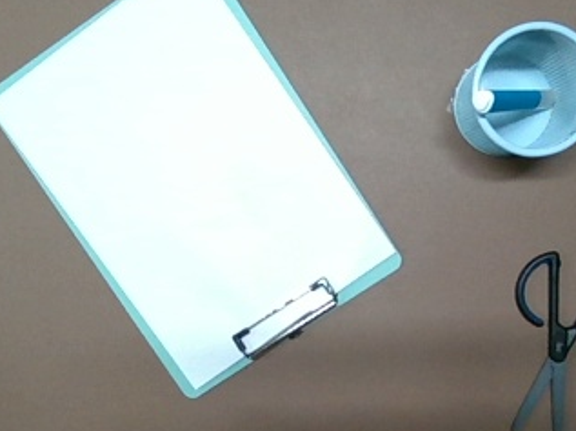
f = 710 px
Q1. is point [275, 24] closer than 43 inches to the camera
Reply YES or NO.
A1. YES.

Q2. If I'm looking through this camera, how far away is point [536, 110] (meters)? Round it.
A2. 0.57 meters.

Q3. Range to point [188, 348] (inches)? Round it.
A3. 24 inches.

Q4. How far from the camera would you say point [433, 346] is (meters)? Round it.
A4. 0.59 meters.

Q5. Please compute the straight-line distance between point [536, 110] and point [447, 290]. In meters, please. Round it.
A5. 0.16 meters.

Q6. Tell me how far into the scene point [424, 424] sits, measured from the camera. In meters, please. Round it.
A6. 0.59 meters.

